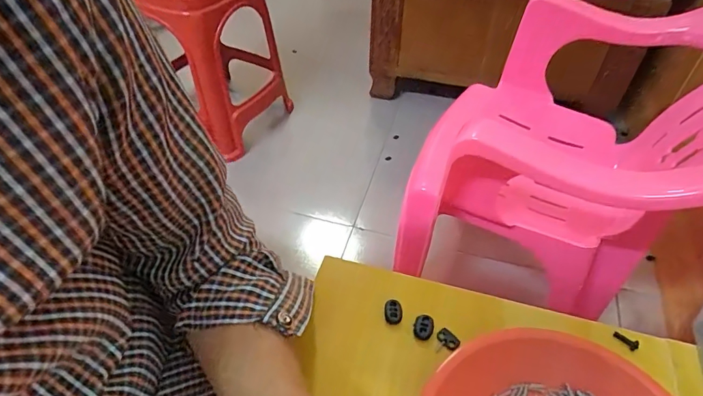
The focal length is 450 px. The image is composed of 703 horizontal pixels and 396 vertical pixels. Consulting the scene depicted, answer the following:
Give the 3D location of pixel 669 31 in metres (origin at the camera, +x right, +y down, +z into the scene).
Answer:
(0.518, -0.271, 0.730)

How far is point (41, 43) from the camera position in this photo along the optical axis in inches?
6.59

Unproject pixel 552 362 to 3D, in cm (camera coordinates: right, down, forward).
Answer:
(15.0, 12.3, 33.5)

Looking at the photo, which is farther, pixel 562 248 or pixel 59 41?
pixel 562 248

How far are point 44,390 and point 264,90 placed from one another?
3.570 feet

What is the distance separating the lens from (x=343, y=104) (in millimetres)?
1506

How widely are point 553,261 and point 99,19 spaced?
67.0 centimetres

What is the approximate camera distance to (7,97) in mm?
168

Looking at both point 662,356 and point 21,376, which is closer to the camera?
point 21,376

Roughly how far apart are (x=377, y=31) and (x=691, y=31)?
0.737 metres

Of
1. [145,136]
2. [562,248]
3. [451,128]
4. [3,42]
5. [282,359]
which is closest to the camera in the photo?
[3,42]

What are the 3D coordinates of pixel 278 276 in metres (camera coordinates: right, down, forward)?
(-0.056, 0.060, 0.341)

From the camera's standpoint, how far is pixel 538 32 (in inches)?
32.16

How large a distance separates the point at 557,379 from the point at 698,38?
670 mm

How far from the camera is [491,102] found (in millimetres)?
871

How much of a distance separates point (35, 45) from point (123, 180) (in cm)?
9.2

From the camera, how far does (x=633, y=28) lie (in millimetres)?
754

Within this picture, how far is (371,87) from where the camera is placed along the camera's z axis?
54.06 inches

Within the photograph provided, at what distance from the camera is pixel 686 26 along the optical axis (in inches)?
28.37

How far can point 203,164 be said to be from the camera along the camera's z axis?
11.20 inches

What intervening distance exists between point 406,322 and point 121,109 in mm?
265

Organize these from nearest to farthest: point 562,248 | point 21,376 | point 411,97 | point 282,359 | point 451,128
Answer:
1. point 21,376
2. point 282,359
3. point 562,248
4. point 451,128
5. point 411,97

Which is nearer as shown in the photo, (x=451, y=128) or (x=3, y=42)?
(x=3, y=42)
